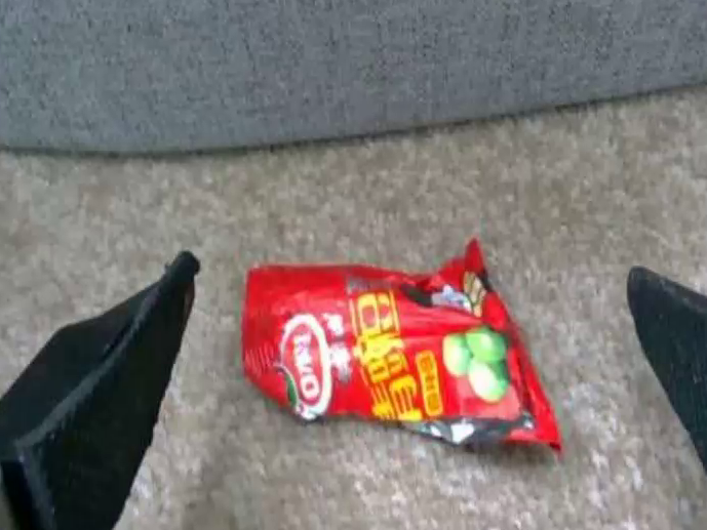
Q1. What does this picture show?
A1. It shows a small red snack packet lying on a beige carpet between my two dark gripper fingers, with a grey fabric surface behind it.

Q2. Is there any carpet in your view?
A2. Yes, there is.

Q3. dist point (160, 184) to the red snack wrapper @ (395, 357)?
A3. ~0.108 metres

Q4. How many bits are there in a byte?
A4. Eight bits.

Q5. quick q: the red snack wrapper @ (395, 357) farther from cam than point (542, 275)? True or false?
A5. False

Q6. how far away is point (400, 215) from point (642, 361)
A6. ~0.080 metres

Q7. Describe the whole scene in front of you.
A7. A shiny red packet with yellow lettering and a picture of round green shapes lies on a beige, speckled carpet. Behind it is a grey, fabric-covered surface running across the top of the view. My dark gripper fingers show at the left and right edges.

